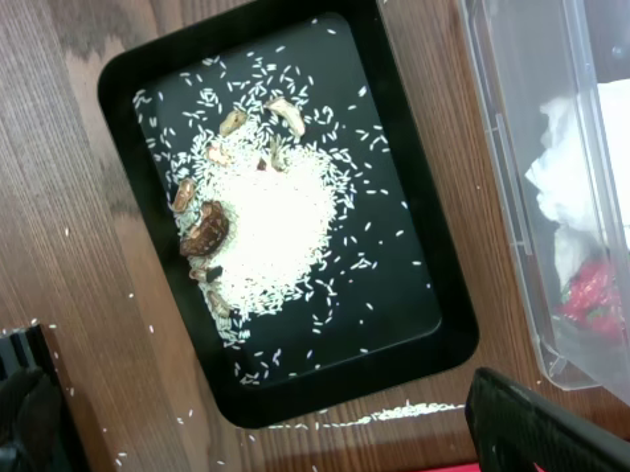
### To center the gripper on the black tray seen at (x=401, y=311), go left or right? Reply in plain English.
Relative to my fingers, the black tray is on my right.

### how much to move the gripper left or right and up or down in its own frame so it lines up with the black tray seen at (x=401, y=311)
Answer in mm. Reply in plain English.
The sideways and vertical offset from the gripper's axis to the black tray seen at (x=401, y=311) is 106 mm right and 120 mm down.

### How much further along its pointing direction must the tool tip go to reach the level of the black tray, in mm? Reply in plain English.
The fingertips would draw level with the black tray after a forward move of 196 mm.

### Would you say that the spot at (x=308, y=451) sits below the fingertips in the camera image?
Yes.

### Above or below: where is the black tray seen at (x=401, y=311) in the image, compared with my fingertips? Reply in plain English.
In the image, the black tray seen at (x=401, y=311) is above the fingertips.

